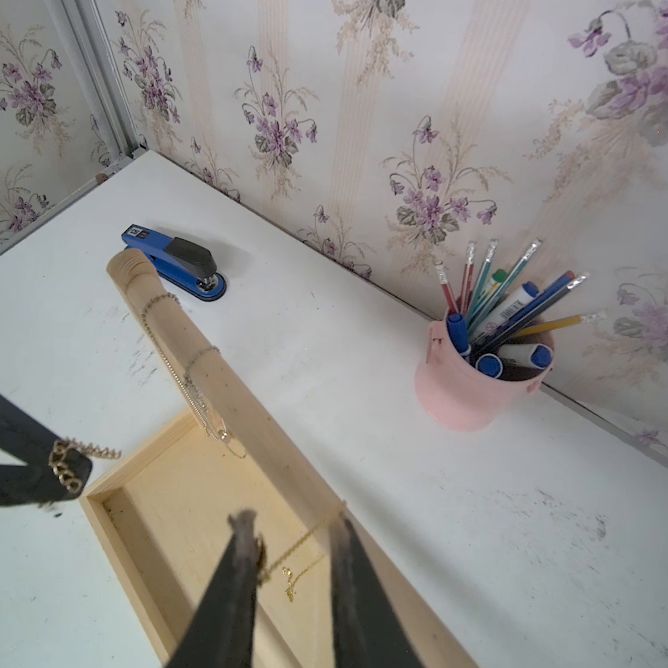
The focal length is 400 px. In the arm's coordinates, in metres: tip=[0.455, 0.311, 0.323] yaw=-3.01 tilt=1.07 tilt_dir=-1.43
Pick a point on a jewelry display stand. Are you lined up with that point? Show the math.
Jewelry display stand: pixel (220, 461)
Spot straight below the gripper: (290, 593)
Gap right in the image ≈ -0.071 m
Gap up in the image ≈ 0.104 m
Image right, in the arm's axes = (cos(yaw), sin(yaw)) = (cos(-3.01), sin(-3.01)) = (-0.991, -0.131)
Image up, in the arm's axes = (-sin(yaw), cos(yaw)) = (0.131, -0.991)
Move = gap right × image right + gap up × image up = -0.071 × (-0.991, -0.131) + 0.104 × (0.131, -0.991) = (0.084, -0.094) m
New position = tip + move = (0.455, 0.311) + (0.084, -0.094) = (0.539, 0.217) m
Distance to move = √(0.084² + (-0.094)²) = 0.126 m
Lined up (within 0.02 m)? 0.126 ≥ 0.02, so no
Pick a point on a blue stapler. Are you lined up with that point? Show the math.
Blue stapler: pixel (185, 263)
Spot straight below the gripper: (290, 593)
Gap right in the image ≈ -0.128 m
Gap up in the image ≈ 0.307 m
Image right, in the arm's axes = (cos(yaw), sin(yaw)) = (cos(-3.01), sin(-3.01)) = (-0.991, -0.131)
Image up, in the arm's axes = (-sin(yaw), cos(yaw)) = (0.131, -0.991)
Move = gap right × image right + gap up × image up = -0.128 × (-0.991, -0.131) + 0.307 × (0.131, -0.991) = (0.167, -0.287) m
New position = tip + move = (0.455, 0.311) + (0.167, -0.287) = (0.622, 0.024) m
Distance to move = √(0.167² + (-0.287)²) = 0.332 m
Lined up (within 0.02 m)? 0.332 ≥ 0.02, so no
